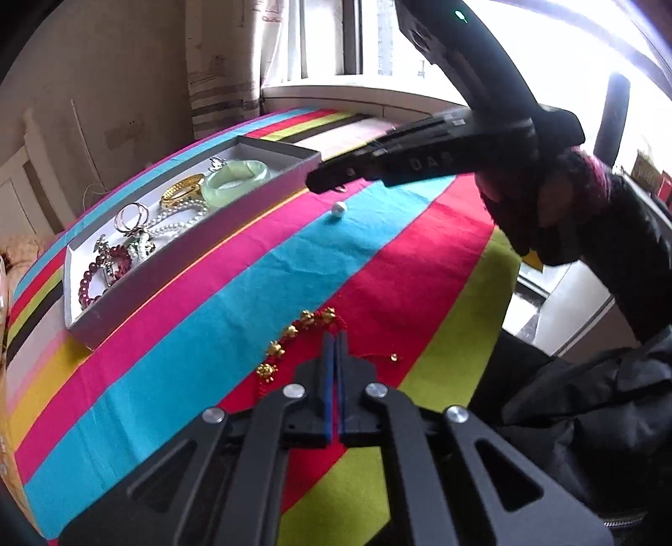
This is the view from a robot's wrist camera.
The spot at column 429, row 261 lies at roughly 18.6 centimetres from the camera.
From the lens, the spot at column 342, row 116 is about 48.1 centimetres away.
Along the camera's viewing axis, the spot at column 282, row 71 is 62.7 centimetres out.
Comparing the spot at column 281, row 155 and the spot at column 177, row 387, the more distant object is the spot at column 281, row 155.
Between the spot at column 177, row 387 and the spot at column 140, row 131, the distance is 115.2 centimetres.
The distance from the camera to the spot at column 140, row 131 comes out to 71.6 centimetres.
The spot at column 447, row 330 is at a depth of 14.7 centimetres.
